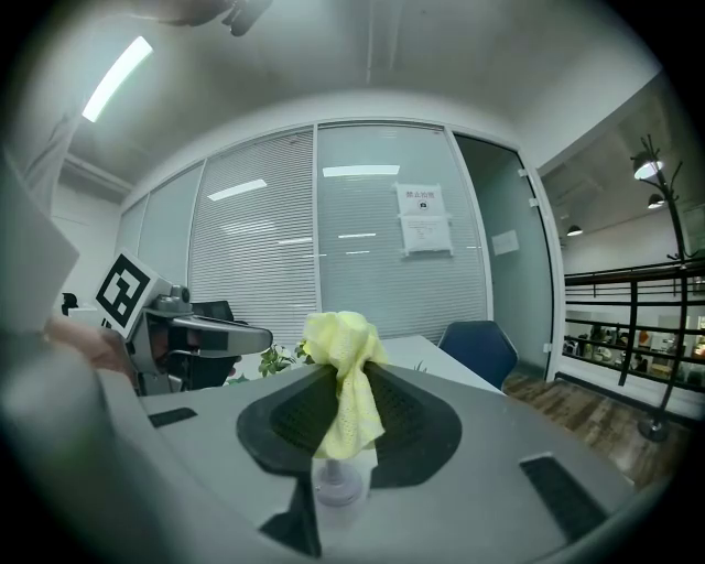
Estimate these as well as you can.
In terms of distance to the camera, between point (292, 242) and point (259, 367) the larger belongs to point (292, 242).
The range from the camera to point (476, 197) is 970 mm.
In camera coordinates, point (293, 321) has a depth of 979 mm.
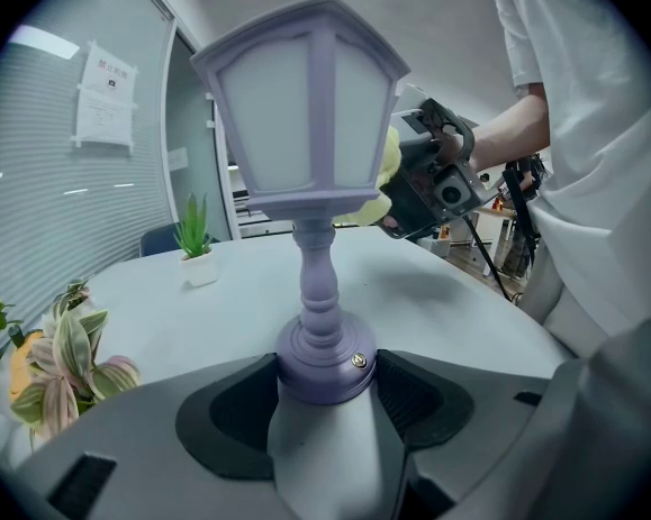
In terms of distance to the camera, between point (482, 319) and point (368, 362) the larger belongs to point (482, 319).
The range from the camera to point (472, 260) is 1992 mm.
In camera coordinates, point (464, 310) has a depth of 147 mm.
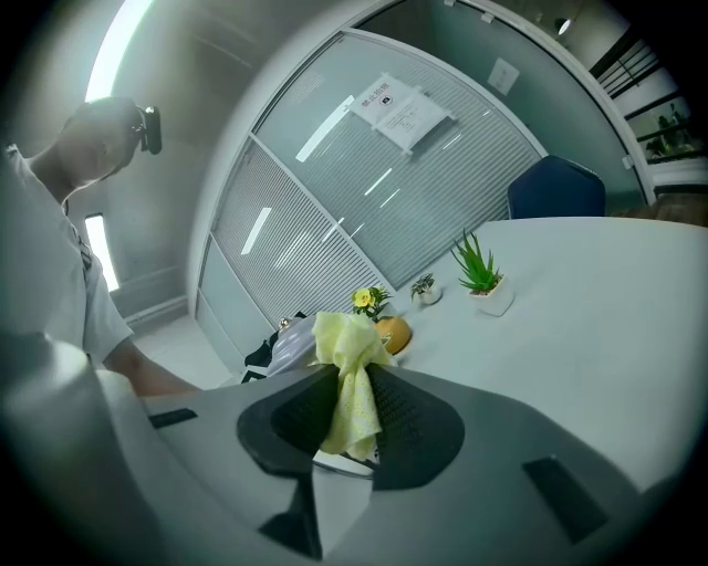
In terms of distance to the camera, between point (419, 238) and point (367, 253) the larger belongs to point (367, 253).
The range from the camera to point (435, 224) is 758 mm.
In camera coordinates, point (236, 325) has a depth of 1757 mm.
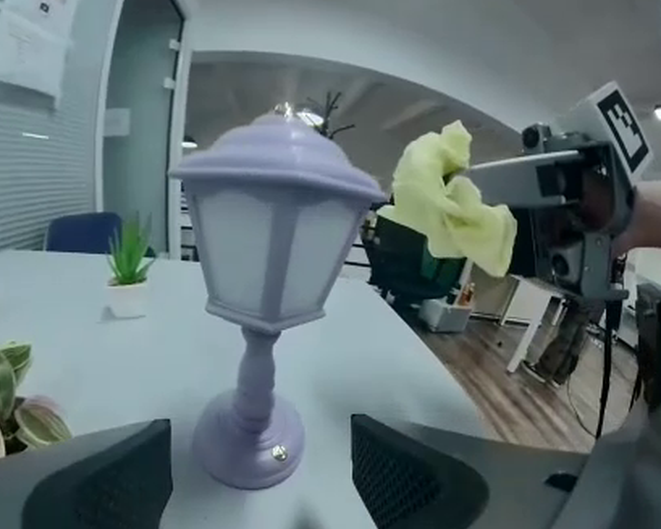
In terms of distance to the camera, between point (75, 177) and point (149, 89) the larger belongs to point (149, 89).
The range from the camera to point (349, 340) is 301 mm.
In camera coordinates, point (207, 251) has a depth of 77 mm.
